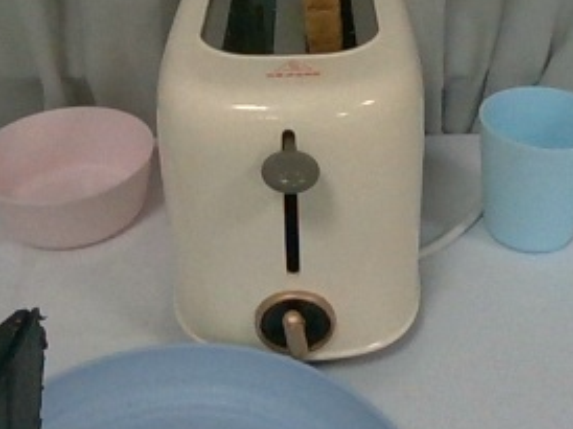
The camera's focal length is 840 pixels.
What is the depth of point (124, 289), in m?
0.490
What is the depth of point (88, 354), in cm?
44.7
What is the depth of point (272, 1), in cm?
47.9
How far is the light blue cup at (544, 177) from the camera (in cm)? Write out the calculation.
Physical size: about 10.1 cm
Endpoints: (544, 88), (544, 252)
Size in pixels = 252 - 88 = 164 px
Distance from the camera = focal length * physical size / size in pixels = 840 * 10.1 / 164 = 51.7 cm
